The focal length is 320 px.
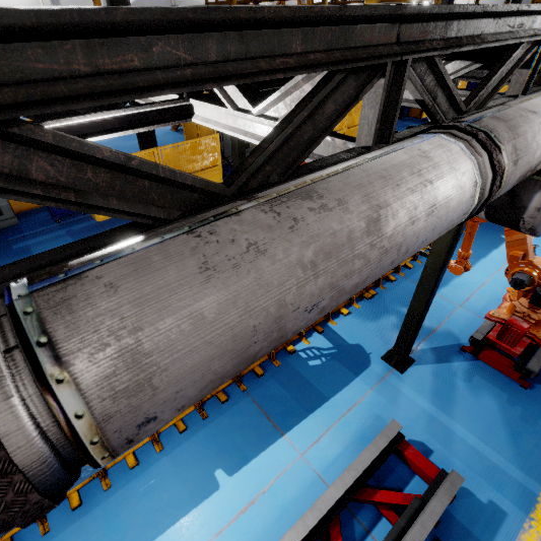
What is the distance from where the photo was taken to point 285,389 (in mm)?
4625

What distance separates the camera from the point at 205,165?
9.76 meters

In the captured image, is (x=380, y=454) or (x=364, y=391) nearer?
(x=380, y=454)

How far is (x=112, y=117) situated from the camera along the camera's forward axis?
263cm

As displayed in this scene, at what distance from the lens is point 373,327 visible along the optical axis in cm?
560

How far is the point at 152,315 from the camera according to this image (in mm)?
690

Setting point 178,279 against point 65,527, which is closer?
point 178,279

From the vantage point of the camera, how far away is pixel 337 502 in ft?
11.0

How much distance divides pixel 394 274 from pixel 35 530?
6.61 m

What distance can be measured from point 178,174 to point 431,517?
12.7ft

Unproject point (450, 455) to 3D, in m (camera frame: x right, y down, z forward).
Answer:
(2.12, 2.20, 4.01)

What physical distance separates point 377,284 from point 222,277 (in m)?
6.10

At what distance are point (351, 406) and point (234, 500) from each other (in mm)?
1875

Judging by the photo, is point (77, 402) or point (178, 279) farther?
point (178, 279)

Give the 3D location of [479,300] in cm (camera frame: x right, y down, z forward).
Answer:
(379, 56, 618)

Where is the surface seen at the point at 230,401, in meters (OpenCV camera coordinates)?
(-0.56, 1.81, 4.45)

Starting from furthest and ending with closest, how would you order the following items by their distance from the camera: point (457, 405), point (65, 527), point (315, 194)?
point (457, 405) > point (65, 527) > point (315, 194)

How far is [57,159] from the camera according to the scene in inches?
33.7

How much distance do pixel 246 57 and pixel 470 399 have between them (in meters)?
5.12

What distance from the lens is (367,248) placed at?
1071 millimetres

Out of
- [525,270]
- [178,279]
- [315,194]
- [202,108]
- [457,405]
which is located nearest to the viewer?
[178,279]

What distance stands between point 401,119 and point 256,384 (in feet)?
54.3

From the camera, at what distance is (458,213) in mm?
1452
